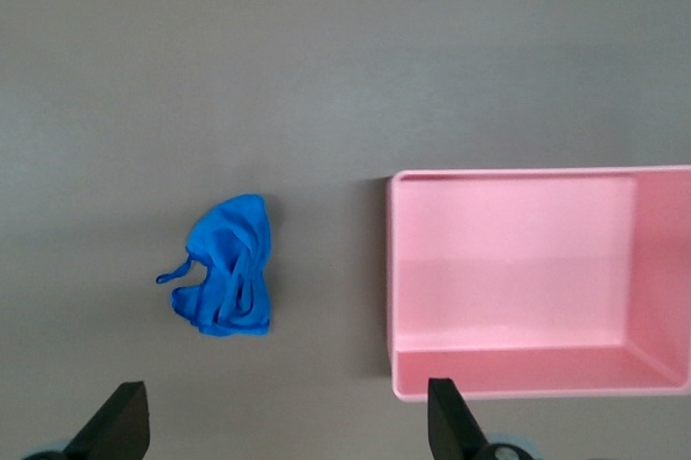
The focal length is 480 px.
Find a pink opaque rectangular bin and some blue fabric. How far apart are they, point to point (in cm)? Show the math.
Pink opaque rectangular bin: at (539, 283), depth ≈ 58.1 cm
Blue fabric: at (227, 304), depth ≈ 53.2 cm
Gap in the image plane ≈ 37.4 cm
Depth gap = 58.1 - 53.2 = 4.9 cm
Distance = √(gap in the image plane² + depth gap²) = √(37.4² + 4.9²) = 37.7 cm
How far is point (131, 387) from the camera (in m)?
0.148
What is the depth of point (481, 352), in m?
0.588
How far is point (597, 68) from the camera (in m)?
0.552
